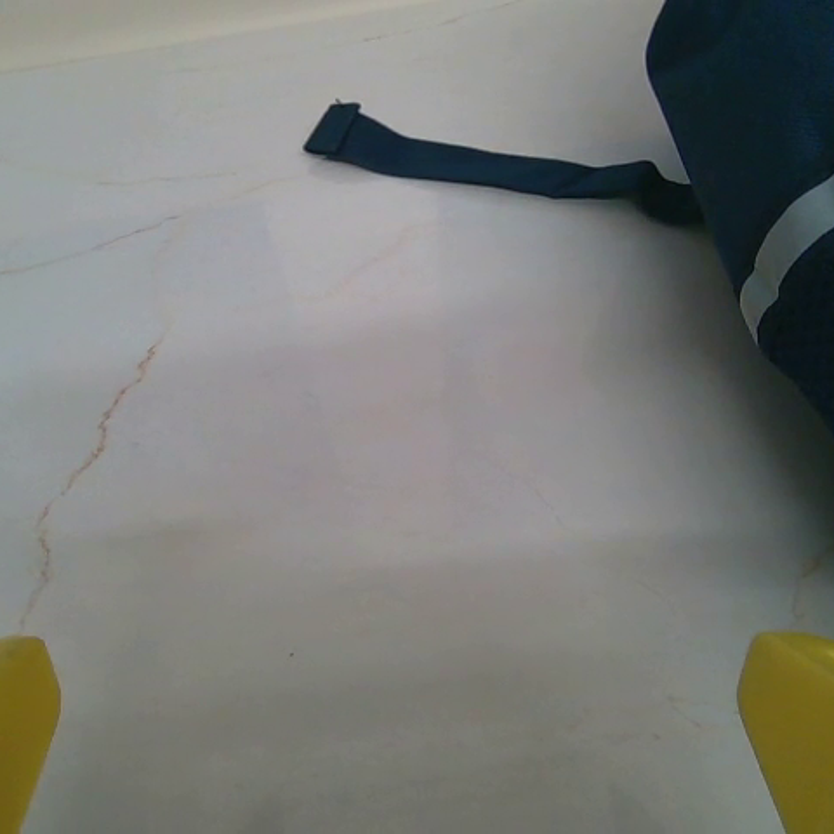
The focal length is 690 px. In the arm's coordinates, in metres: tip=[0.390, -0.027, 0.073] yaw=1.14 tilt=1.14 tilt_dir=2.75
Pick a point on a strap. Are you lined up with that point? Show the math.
Strap: at (351, 138)
Spot straight below the gripper: (419, 767)
Gap right in the image ≈ -0.020 m
Gap up in the image ≈ 0.230 m
Image right, in the arm's axes = (cos(yaw), sin(yaw)) = (cos(1.14), sin(1.14)) = (0.418, 0.909)
Image up, in the arm's axes = (-sin(yaw), cos(yaw)) = (-0.909, 0.418)
Move = gap right × image right + gap up × image up = -0.020 × (0.418, 0.909) + 0.230 × (-0.909, 0.418) = (-0.217, 0.078) m
Target = tip + move = (0.390, -0.027) + (-0.217, 0.078) = (0.173, 0.051) m
Length of the move = √((-0.217)² + 0.078²) = 0.231 m
Lined up (within 0.02 m)? 0.231 ≥ 0.02, so no
